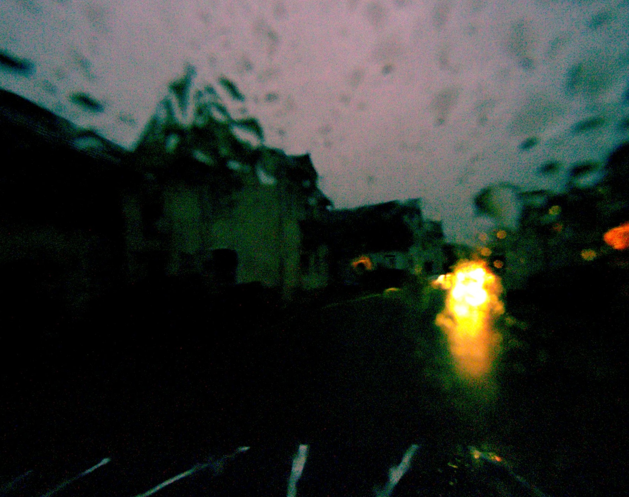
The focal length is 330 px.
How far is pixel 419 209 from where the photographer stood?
132 ft

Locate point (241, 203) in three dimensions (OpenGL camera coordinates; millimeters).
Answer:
(-3358, 2016, -15043)

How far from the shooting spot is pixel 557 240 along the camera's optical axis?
16.5 meters

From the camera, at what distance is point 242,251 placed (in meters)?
15.0

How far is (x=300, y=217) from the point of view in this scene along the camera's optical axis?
1845cm

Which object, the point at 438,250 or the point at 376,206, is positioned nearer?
the point at 376,206

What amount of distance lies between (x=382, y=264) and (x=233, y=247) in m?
25.6

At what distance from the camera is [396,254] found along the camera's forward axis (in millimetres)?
37923

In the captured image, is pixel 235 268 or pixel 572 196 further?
pixel 572 196

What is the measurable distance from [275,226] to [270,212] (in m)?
0.65

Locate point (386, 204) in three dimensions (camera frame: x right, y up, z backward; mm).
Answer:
(9075, 5492, -43266)

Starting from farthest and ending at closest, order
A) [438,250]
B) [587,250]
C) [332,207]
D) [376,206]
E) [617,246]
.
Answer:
1. [438,250]
2. [376,206]
3. [332,207]
4. [587,250]
5. [617,246]

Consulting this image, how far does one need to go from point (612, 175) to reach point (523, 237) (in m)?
13.0

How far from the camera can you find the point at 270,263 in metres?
14.6

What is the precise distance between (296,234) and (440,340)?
10.3 m

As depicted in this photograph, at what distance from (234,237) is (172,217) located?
3.47 meters

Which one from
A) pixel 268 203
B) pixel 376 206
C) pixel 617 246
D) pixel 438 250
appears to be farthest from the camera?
pixel 438 250

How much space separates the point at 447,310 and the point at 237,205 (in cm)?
1073

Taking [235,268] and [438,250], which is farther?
[438,250]

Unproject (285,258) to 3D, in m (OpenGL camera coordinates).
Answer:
(-1.42, -0.49, -15.21)

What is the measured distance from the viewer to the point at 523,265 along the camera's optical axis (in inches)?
672

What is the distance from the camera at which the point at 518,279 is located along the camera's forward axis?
17.1 metres

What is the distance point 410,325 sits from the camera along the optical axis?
1075 cm
